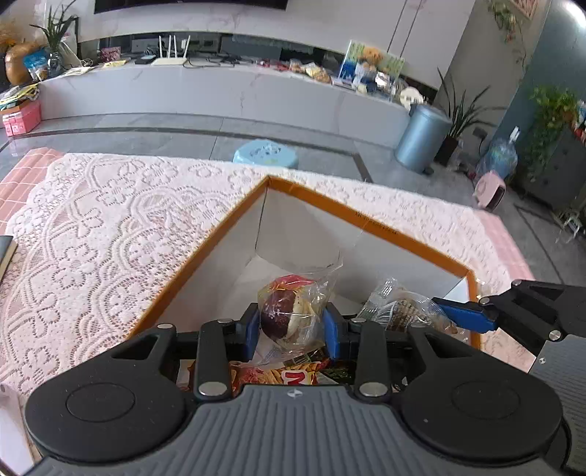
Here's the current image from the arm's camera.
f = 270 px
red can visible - No
orange-rimmed white box pixel - [381, 226]
